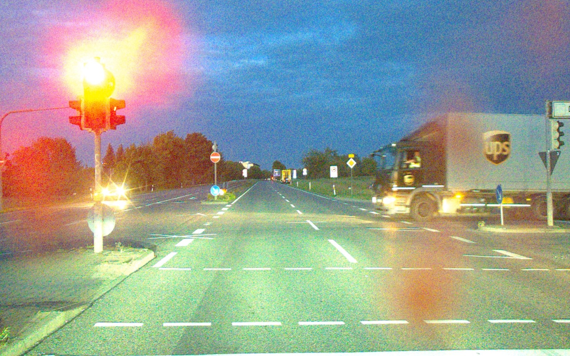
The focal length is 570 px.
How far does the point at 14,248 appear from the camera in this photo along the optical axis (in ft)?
42.9

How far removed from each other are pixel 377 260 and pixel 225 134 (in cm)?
2492

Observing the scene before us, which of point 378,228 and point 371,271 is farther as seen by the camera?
point 378,228

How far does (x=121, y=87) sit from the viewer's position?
10.8m

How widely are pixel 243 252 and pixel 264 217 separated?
10.7 m

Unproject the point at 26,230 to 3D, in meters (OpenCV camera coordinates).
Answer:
(-8.65, 1.69, 19.02)

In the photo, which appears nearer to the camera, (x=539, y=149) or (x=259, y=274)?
(x=259, y=274)

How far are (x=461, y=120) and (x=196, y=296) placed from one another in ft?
55.9

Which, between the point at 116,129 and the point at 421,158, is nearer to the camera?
the point at 116,129

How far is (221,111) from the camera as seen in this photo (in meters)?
34.9

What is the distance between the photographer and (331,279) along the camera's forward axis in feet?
29.0

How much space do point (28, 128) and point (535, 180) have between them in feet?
93.5

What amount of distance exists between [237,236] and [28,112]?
24.4 metres

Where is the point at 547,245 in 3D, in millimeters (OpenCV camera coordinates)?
(6397, 1572, 14131)

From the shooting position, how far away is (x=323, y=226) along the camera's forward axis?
18.6 meters

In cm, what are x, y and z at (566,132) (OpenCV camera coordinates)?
(1091, -169, 2251)

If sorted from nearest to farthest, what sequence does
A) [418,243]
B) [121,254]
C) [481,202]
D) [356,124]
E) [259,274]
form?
1. [259,274]
2. [121,254]
3. [418,243]
4. [481,202]
5. [356,124]

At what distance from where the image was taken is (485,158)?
72.8ft

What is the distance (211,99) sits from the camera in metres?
34.7

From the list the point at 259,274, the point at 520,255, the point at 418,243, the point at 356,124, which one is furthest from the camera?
the point at 356,124

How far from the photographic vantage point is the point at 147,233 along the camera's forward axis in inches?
639

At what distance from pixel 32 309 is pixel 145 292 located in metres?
1.67

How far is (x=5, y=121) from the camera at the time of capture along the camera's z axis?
34215mm
